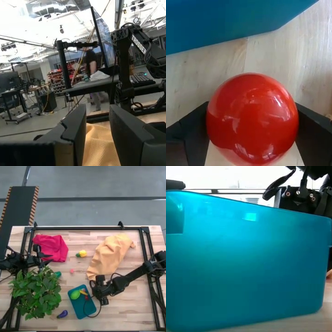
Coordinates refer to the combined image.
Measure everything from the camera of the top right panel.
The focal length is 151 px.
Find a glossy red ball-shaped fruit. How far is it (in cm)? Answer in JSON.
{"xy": [251, 117], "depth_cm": 7.4}
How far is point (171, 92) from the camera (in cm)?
10.9
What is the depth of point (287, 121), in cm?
7.7
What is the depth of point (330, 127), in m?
0.068
